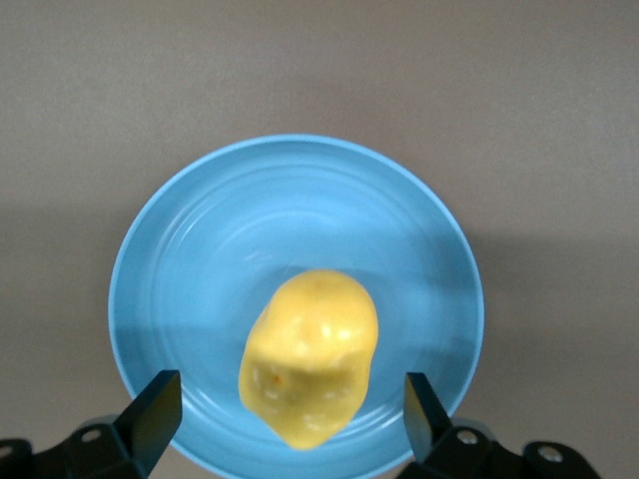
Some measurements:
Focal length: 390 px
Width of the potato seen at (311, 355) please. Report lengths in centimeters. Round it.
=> That'd be about 7 cm.
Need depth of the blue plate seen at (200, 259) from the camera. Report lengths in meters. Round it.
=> 0.22 m from the camera.
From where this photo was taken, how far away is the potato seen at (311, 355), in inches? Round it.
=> 7 in, roughly.
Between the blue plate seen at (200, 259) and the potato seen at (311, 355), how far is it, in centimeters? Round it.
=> Best guess: 8 cm.
